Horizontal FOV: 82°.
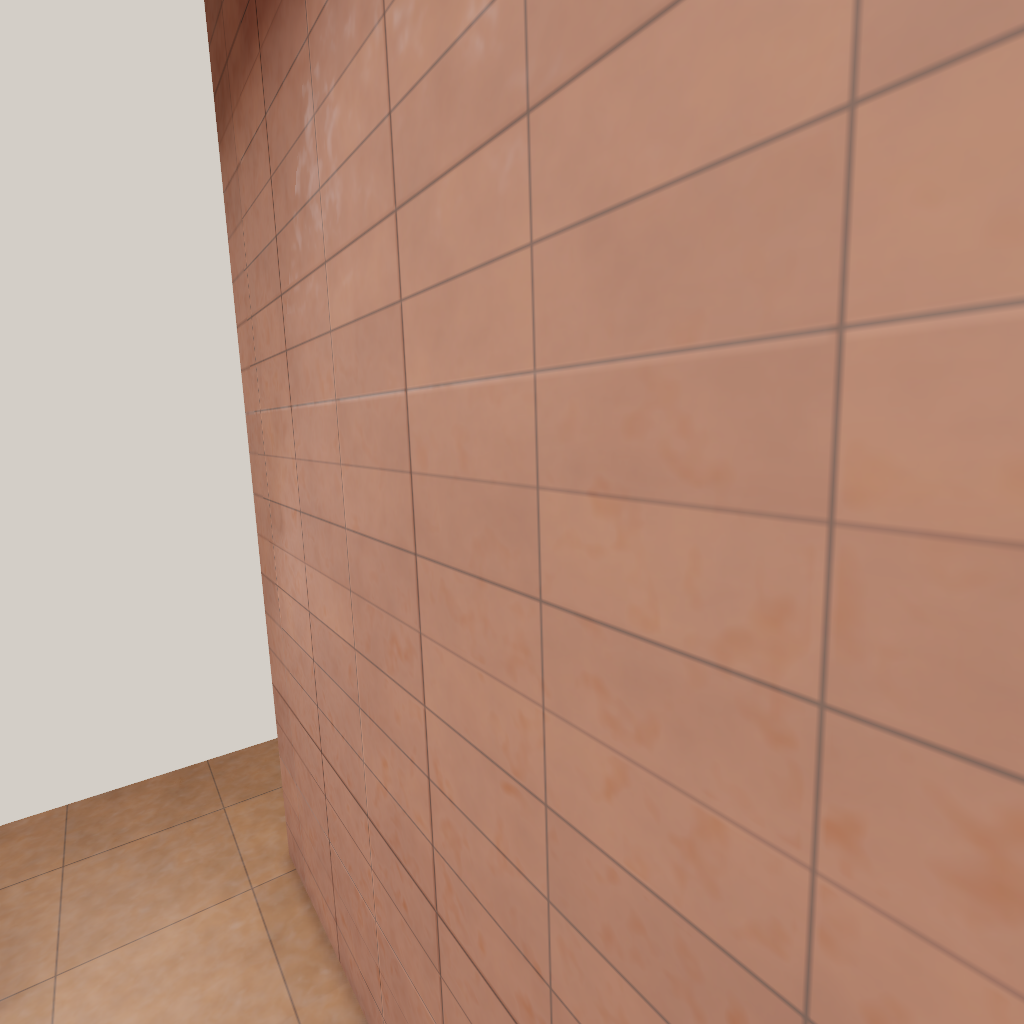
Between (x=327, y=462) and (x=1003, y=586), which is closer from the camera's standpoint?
(x=1003, y=586)

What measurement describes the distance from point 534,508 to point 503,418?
0.355ft

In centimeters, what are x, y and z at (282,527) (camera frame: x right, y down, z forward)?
(-59.0, 4.0, 151.7)

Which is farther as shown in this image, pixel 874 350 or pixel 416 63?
pixel 416 63

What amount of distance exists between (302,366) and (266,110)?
1.763 feet

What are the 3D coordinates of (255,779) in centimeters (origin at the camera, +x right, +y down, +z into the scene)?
(-103.2, 107.6, 237.4)

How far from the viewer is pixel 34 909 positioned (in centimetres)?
175.7

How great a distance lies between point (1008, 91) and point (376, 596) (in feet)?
3.11

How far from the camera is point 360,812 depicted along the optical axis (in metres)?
1.25

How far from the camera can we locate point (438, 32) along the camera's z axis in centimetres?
66.7

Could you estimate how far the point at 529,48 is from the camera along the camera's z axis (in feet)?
1.79

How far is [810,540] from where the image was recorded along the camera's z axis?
38.1cm

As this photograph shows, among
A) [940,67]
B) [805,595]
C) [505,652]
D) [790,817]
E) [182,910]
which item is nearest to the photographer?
[940,67]

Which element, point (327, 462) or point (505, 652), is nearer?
point (505, 652)

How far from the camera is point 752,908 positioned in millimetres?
451

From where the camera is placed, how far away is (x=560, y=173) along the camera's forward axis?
53.2 cm

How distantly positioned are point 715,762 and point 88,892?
221.7 cm

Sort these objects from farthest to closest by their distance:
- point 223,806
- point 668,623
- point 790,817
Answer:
point 223,806 > point 668,623 > point 790,817

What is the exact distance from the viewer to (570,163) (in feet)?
1.71

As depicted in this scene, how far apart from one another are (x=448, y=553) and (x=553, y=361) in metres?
0.32

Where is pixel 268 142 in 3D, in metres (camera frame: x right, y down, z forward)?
(-0.511, -0.776, 1.239)

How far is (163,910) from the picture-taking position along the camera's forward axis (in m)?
1.74

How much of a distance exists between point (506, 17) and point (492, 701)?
0.73 m
